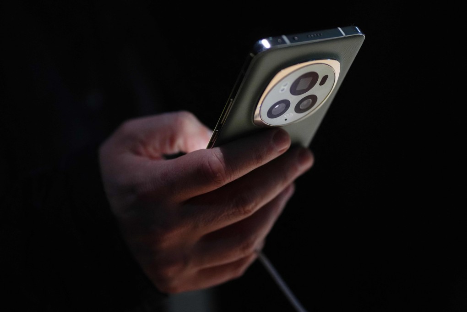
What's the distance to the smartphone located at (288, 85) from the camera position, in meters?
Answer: Close to 0.251 m.
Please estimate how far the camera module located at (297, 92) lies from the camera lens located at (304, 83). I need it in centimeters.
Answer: About 0.8 cm.
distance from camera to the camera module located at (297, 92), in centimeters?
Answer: I'd estimate 26.1 cm.
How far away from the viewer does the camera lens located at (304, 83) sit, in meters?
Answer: 0.255 m.
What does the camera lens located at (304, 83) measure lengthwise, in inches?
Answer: Somewhere around 0.8 in.
